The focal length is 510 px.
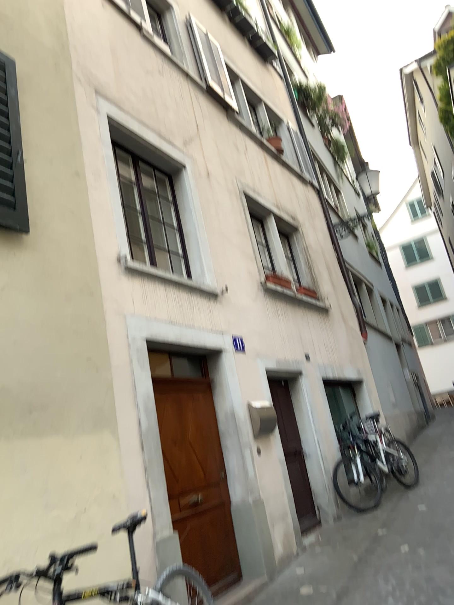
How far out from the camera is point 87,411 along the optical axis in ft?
10.2

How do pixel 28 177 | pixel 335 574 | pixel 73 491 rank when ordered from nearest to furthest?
pixel 73 491, pixel 28 177, pixel 335 574

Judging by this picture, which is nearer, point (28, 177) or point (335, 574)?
point (28, 177)

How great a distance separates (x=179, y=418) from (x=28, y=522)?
70.9 inches

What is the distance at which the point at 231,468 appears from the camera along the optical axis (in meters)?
4.50

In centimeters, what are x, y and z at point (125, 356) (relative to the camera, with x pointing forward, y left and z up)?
(354, 72, -39)

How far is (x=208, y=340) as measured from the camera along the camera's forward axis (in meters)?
4.58

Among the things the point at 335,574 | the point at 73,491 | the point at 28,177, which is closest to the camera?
the point at 73,491

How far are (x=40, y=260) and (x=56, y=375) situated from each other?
0.73m

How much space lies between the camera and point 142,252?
4.43 meters

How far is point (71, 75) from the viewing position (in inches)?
157

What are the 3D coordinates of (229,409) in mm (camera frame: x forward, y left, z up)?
(4629, -14, -989)

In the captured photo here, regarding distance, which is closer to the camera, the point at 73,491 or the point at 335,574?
the point at 73,491

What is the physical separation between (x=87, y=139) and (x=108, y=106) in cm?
70

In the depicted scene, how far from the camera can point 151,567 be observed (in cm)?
314

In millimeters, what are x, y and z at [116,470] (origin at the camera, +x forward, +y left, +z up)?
(3172, 702, -1063)

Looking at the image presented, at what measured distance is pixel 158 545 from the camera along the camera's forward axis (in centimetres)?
322

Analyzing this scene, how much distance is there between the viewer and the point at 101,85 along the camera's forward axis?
4500 millimetres

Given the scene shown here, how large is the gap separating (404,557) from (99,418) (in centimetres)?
280

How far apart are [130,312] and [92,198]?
2.96ft

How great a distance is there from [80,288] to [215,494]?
84.7 inches

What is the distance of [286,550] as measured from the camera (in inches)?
184
